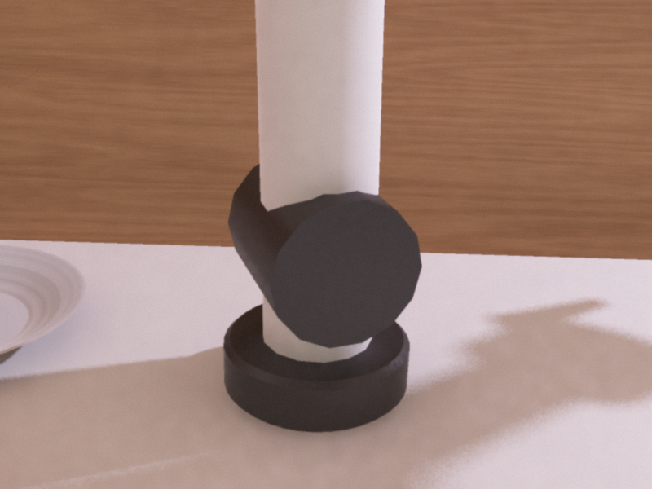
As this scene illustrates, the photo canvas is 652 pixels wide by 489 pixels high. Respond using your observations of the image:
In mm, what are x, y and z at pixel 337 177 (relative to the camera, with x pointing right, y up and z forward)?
(6, 36, 453)

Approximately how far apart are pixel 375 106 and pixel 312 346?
144 mm

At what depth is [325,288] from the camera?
461 mm

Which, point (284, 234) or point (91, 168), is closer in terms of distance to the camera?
point (284, 234)

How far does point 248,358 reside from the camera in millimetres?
500

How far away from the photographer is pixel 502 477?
459mm

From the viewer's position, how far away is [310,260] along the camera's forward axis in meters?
0.451

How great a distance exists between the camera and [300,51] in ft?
1.401

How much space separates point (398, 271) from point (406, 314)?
6.46 inches

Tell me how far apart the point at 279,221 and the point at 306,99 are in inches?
2.68

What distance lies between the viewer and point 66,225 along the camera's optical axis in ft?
2.869

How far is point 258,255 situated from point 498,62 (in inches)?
16.91

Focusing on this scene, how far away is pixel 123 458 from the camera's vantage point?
0.465 m

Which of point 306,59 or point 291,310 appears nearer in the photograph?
point 306,59

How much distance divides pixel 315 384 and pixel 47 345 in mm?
209

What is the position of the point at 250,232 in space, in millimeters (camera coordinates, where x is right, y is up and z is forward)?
(-44, 7, 488)

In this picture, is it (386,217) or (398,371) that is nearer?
(386,217)

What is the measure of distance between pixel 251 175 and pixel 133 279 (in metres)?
0.202

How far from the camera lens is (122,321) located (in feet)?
1.998

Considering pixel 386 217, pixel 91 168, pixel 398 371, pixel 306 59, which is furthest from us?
pixel 91 168

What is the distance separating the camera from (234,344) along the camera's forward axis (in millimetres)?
514

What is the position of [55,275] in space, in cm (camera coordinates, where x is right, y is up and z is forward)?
(-20.4, -2.3, 63.5)

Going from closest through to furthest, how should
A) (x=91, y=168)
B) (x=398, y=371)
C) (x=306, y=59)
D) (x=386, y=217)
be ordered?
1. (x=306, y=59)
2. (x=386, y=217)
3. (x=398, y=371)
4. (x=91, y=168)
